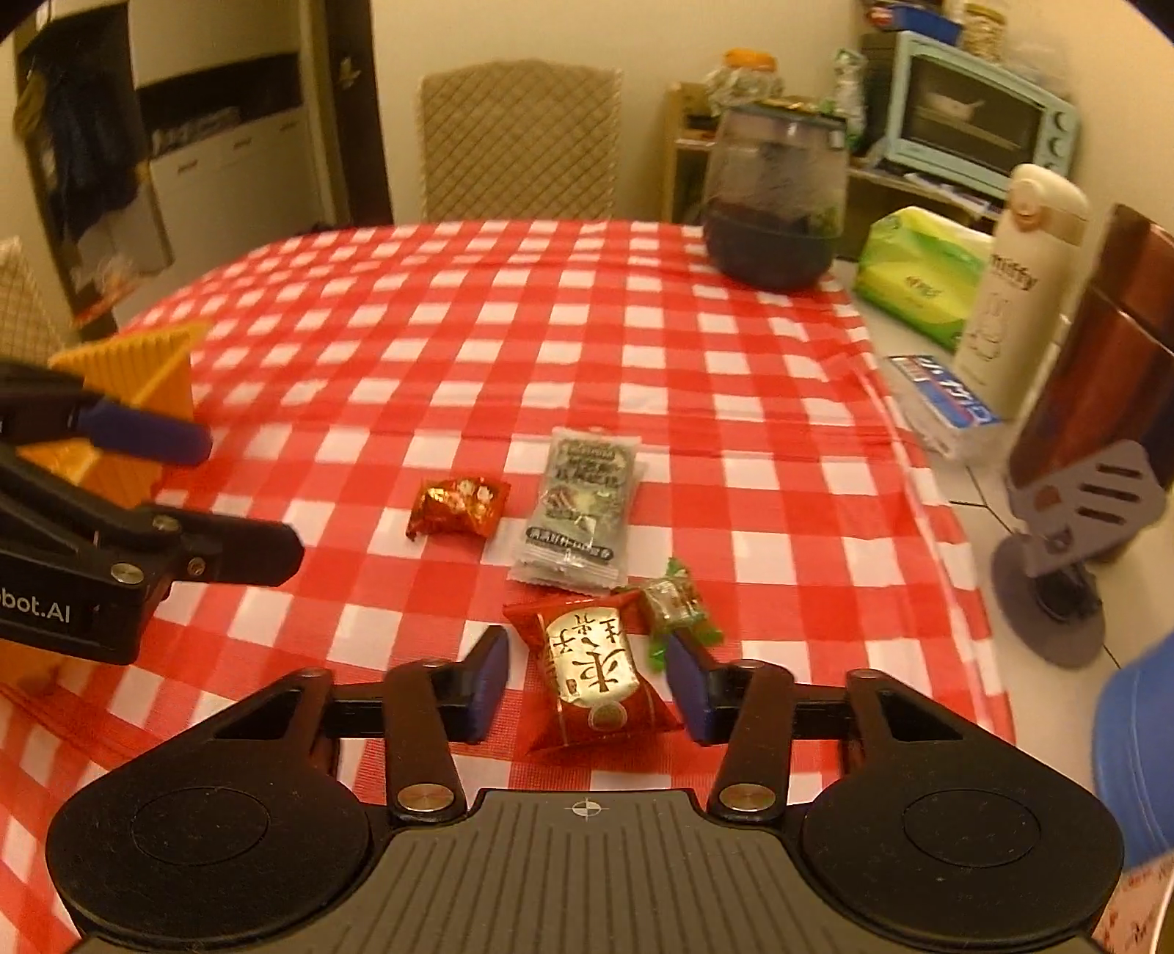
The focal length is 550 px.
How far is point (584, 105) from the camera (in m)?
0.90
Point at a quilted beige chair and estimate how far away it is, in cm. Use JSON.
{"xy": [522, 140], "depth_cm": 95.7}
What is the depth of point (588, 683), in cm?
17.3
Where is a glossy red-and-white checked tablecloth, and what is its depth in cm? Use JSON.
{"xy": [514, 353], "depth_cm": 35.5}
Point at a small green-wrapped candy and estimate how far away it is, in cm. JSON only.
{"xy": [679, 606], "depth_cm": 20.4}
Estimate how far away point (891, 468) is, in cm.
27.1
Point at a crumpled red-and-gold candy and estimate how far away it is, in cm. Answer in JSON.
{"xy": [459, 507], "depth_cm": 23.7}
